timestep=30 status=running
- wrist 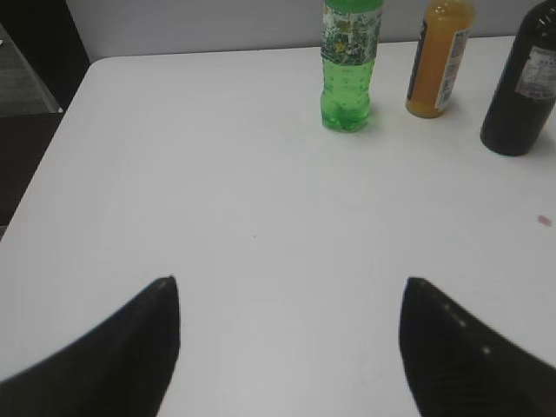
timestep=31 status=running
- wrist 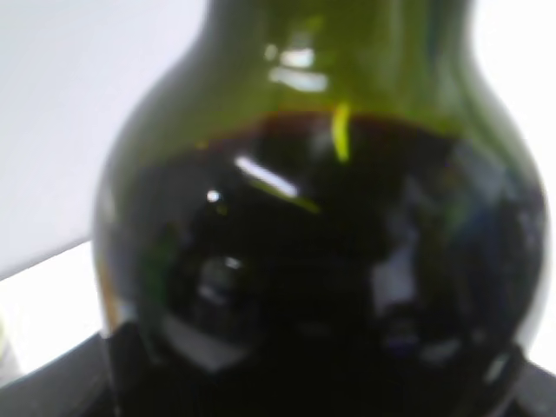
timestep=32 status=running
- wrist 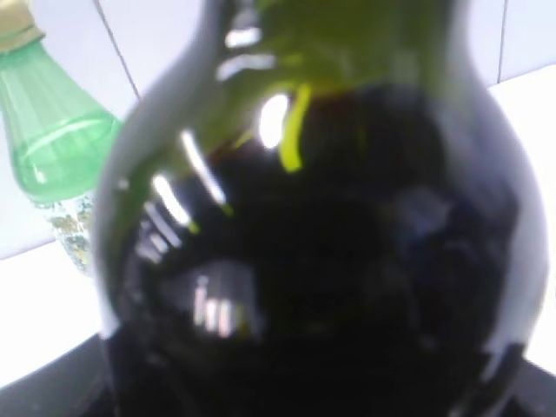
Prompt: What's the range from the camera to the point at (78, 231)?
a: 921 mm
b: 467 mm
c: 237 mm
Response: c

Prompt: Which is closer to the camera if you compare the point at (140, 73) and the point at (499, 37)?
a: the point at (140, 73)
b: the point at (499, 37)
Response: a

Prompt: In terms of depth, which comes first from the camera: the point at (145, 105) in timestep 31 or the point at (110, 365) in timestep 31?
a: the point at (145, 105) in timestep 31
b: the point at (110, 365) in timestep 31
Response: b

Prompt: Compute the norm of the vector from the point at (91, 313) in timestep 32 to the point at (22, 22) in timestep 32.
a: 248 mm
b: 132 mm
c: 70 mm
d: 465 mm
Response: a

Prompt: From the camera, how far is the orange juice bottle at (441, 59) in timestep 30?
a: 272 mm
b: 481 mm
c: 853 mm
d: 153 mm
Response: b

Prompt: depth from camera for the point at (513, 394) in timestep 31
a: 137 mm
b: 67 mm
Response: b

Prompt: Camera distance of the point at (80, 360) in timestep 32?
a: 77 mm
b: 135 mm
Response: a

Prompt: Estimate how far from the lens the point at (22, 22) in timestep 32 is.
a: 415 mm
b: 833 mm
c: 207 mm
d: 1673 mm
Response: c

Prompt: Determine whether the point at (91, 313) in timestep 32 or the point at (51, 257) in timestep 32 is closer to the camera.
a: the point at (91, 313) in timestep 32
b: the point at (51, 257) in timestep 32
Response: a

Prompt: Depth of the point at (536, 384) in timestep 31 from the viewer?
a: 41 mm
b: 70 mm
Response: b

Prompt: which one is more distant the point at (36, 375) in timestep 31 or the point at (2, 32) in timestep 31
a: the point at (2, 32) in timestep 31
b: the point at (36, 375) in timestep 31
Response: a

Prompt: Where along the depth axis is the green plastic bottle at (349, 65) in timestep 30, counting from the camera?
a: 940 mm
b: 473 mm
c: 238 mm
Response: b

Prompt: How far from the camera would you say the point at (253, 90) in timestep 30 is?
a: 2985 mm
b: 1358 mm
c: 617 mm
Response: c

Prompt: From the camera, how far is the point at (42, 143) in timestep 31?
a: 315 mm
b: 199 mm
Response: a

